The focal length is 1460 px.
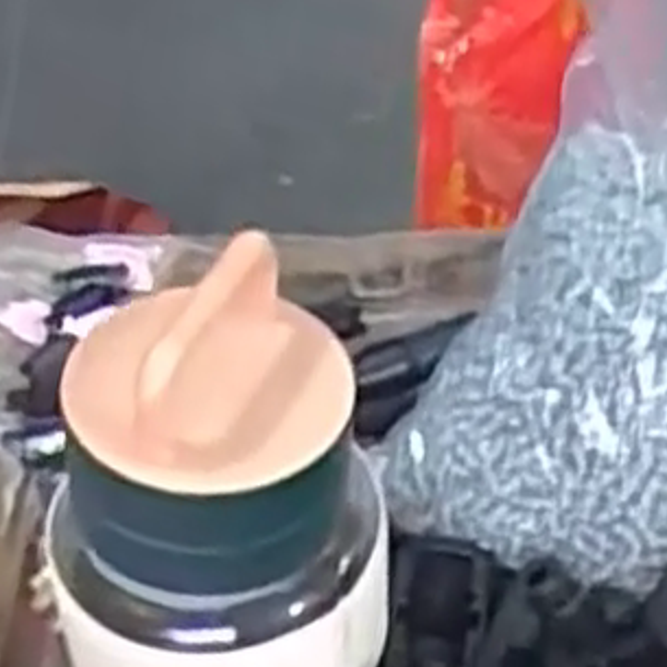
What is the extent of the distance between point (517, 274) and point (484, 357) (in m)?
0.02

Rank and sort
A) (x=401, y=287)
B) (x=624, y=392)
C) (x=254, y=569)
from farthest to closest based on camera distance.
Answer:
(x=401, y=287)
(x=624, y=392)
(x=254, y=569)

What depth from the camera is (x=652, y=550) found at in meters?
0.35

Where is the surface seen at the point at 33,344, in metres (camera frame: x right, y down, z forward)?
(-0.092, 0.003, 0.455)

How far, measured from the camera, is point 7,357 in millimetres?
454

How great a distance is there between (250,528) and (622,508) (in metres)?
0.10

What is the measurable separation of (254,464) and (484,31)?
0.49m

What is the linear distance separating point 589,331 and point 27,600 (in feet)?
0.56

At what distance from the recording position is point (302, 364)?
0.32 m

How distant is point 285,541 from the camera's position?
30.7cm

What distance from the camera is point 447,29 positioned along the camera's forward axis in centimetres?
70.7

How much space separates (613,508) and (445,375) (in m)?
0.06

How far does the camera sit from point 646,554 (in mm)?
349

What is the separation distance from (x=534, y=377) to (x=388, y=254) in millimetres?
117

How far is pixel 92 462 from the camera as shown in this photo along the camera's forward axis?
0.30 metres

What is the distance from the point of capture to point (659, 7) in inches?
14.80

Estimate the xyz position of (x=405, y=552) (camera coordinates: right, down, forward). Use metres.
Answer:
(0.019, 0.057, 0.381)

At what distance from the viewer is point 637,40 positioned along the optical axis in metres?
0.38

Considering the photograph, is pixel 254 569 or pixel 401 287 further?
pixel 401 287

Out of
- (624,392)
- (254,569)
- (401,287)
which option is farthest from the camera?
(401,287)

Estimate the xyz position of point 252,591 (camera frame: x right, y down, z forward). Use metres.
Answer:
(-0.017, 0.055, 0.312)

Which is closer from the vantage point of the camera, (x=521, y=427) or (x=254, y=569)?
(x=254, y=569)
